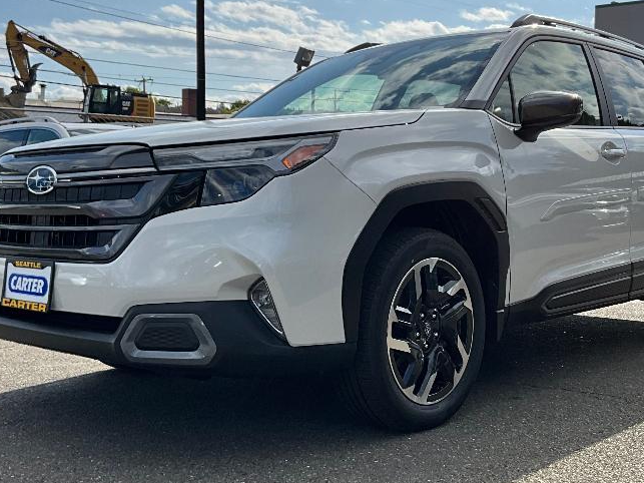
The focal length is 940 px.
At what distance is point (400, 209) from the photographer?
372 centimetres

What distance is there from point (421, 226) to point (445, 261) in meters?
0.19

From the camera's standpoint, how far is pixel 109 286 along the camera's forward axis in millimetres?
3442

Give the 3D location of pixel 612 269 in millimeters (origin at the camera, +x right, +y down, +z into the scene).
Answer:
(1531, 146, 4907)

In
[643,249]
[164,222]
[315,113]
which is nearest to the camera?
[164,222]

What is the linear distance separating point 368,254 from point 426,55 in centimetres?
157

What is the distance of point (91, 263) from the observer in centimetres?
353

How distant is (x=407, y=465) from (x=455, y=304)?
78 cm

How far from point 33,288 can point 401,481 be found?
161 cm

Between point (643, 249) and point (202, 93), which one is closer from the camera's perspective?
point (643, 249)

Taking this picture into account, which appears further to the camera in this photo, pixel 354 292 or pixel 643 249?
pixel 643 249

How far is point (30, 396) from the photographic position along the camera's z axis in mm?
4594

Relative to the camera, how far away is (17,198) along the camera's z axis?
12.9 feet

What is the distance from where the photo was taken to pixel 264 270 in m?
3.31

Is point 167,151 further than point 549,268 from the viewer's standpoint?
No

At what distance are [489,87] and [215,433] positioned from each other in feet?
6.42

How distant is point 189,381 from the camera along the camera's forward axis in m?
4.82

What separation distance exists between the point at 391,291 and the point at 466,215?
668mm

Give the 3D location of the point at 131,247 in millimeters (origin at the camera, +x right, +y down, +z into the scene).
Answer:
(-689, 18, 3433)

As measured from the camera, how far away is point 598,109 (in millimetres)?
5036

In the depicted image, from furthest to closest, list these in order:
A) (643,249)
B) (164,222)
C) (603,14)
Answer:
(603,14) → (643,249) → (164,222)

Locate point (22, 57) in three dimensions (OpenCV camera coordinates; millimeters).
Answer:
(-11047, -6790, 34668)

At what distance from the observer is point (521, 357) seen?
5.42m
